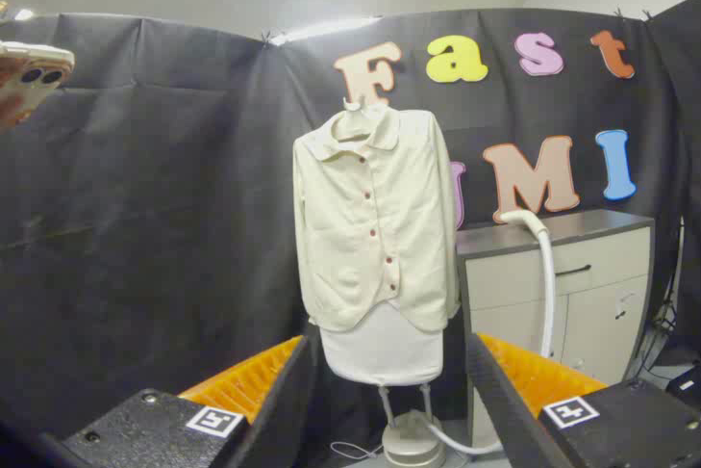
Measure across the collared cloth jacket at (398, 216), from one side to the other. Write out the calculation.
Actual size ≈ 42.4 cm
Opposite edges: (295, 220), (455, 214)
Apparent size = √((455 − 295)² + (220 − 214)²) = 160 px
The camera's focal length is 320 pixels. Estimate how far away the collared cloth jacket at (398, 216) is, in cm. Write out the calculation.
Depth = focal length × actual size ÷ apparent size = 320 × 42.4 ÷ 160 = 84.8 cm
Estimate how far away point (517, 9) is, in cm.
96.7
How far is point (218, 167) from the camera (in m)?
0.818
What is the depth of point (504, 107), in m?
1.041
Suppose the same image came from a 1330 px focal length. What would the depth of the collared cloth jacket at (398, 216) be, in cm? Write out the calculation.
Depth = focal length × actual size ÷ apparent size = 1330 × 42.4 ÷ 160 = 352.4 cm
